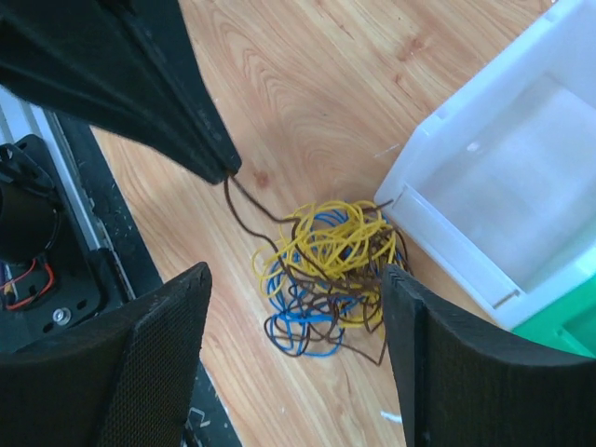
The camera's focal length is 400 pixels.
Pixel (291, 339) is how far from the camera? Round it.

0.30 metres

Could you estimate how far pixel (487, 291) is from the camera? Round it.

0.24 metres

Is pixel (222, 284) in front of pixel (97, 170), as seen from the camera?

yes

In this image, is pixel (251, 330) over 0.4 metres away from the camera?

no

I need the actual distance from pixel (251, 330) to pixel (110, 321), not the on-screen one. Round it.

0.22 metres

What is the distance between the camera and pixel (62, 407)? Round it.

0.06 metres

